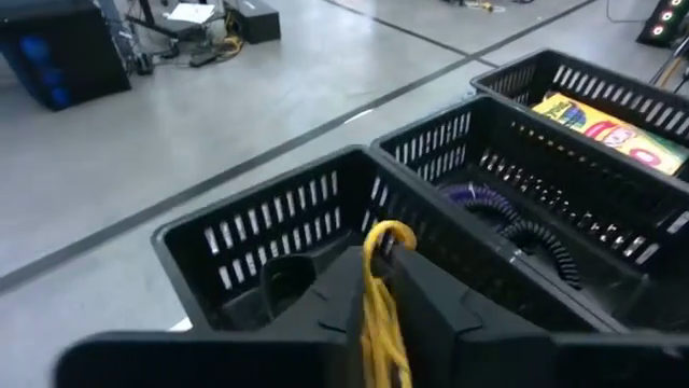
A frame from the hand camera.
Which way must the camera pan, left or right, for the black slotted basket located at x=487, y=143 to arrive at the middle of the frame? -> right
The yellow crayon box located at x=663, y=155 should sit in the middle of the final image. Trimming is not allowed, only adding canvas: which side, right or left? -> right
